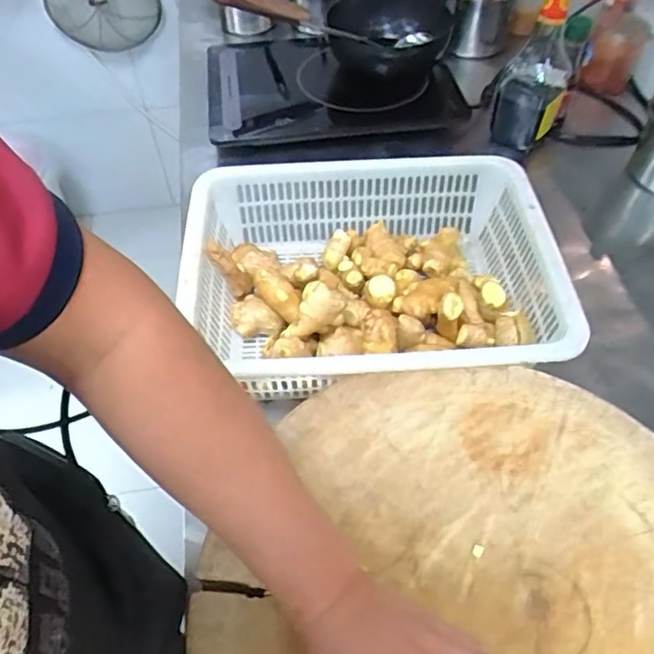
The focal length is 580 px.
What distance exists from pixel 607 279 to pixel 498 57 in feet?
1.51

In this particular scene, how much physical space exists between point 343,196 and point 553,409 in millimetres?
366

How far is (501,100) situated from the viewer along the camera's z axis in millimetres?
814

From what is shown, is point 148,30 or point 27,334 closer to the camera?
point 27,334

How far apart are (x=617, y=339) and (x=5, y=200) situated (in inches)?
23.40

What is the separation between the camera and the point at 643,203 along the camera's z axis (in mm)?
773

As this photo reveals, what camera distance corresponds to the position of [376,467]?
475 millimetres

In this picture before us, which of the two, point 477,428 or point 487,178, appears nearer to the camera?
point 477,428

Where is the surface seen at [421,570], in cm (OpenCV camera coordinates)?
(6.9, 17.9, 42.8)

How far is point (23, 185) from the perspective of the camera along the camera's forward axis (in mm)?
277

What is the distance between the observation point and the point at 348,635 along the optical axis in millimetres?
354

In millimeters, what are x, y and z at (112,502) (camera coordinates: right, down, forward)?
(-144, 118, 391)

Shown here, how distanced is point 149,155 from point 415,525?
5.360 feet

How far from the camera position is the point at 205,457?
343mm

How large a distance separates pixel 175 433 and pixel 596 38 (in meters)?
0.76

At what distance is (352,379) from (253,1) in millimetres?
651

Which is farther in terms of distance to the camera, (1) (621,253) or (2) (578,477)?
(1) (621,253)

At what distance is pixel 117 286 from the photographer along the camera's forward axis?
12.66 inches

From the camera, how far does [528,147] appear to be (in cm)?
80.2

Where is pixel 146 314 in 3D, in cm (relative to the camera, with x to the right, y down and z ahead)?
(-10.3, -0.7, 33.0)

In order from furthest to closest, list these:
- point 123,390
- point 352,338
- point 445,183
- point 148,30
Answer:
1. point 148,30
2. point 445,183
3. point 352,338
4. point 123,390

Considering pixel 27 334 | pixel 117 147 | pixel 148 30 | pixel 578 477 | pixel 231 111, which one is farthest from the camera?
pixel 117 147

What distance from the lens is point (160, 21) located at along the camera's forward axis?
1508 mm
